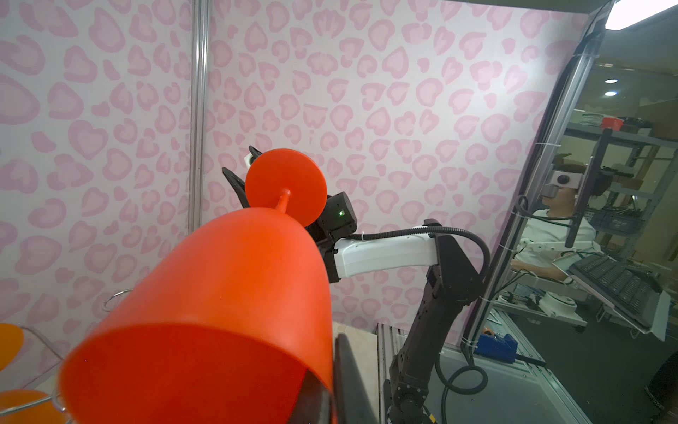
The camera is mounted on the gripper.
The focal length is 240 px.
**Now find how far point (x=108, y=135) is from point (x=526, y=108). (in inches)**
I get 41.3in.

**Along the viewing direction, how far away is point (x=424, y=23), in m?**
Approximately 0.642m.

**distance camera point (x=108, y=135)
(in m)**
Around 0.550m.

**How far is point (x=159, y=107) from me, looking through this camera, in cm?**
The depth is 65.9cm.

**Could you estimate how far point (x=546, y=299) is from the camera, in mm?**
About 1119mm.

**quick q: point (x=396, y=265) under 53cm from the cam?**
yes

